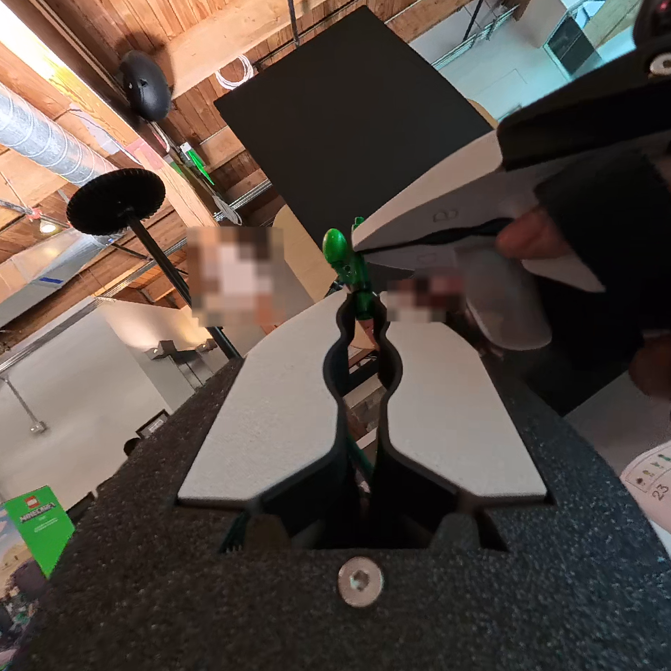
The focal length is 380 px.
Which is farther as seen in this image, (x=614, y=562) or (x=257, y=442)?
(x=257, y=442)

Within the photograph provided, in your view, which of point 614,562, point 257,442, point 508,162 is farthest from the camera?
point 508,162

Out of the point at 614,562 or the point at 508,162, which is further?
the point at 508,162

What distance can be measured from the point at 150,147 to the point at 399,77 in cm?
249.1

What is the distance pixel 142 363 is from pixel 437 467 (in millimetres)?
5453

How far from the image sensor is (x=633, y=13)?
4032 millimetres

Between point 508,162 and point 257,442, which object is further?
point 508,162

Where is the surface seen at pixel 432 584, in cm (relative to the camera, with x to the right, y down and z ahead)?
(1.3, 3.3, 5.0)

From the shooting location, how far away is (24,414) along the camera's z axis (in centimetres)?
488.3

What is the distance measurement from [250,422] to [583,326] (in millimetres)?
106

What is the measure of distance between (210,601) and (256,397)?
4.1 cm

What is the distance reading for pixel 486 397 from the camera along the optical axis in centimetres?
8.1

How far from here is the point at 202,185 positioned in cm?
385.8

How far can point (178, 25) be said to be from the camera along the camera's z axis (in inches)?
111.22

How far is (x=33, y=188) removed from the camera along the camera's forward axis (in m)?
2.954

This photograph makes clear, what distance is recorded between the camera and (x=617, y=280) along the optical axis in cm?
9.3

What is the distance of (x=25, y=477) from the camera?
4.891 meters

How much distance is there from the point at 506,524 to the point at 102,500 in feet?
0.222

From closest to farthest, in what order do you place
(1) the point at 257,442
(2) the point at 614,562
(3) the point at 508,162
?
(2) the point at 614,562
(1) the point at 257,442
(3) the point at 508,162

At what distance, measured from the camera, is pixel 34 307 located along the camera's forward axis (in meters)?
4.724

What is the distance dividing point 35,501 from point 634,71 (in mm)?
917

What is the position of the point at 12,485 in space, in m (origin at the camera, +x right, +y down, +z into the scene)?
(-3.830, 1.794, 4.891)

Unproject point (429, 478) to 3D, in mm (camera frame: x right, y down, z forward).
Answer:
(17, 25, 66)
